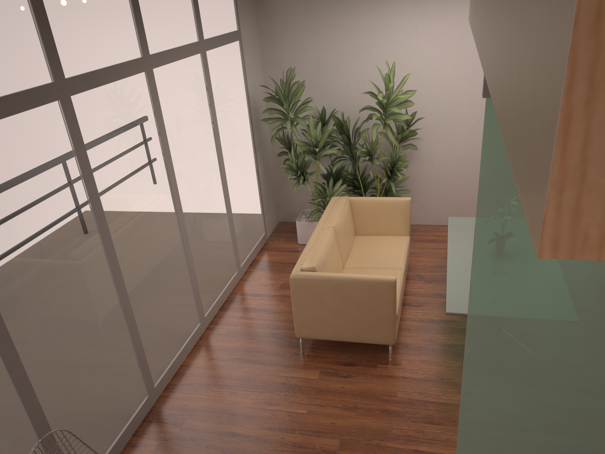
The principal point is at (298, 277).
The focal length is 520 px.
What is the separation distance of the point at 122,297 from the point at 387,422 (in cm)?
212

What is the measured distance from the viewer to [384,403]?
4.01m

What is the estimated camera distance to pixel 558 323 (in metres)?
1.63

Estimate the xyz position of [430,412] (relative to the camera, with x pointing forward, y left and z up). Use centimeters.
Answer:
(388, -98, -101)

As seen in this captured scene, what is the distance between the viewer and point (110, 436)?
144 inches

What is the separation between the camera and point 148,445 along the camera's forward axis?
12.6 feet

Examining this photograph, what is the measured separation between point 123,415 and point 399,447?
6.55 ft

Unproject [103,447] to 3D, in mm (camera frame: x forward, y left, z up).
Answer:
(3600, 1351, -1174)

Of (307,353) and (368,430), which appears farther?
(307,353)

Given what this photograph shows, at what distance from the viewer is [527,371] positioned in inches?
68.8

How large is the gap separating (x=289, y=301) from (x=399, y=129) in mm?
2319

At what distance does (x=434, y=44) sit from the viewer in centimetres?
572

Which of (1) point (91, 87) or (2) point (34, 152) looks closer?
(2) point (34, 152)

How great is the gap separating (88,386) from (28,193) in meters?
1.31

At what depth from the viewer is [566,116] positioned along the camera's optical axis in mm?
409

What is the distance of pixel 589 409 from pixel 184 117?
3818 millimetres

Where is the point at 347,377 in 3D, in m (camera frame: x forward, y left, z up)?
(4.31, -0.40, -0.82)

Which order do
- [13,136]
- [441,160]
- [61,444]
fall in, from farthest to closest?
[441,160] → [61,444] → [13,136]

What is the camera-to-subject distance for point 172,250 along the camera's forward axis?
4.39 m

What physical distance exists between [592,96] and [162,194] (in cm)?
406

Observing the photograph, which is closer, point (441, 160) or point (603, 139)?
point (603, 139)

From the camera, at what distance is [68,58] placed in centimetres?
309

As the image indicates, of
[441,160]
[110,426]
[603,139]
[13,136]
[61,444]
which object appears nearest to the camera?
[603,139]
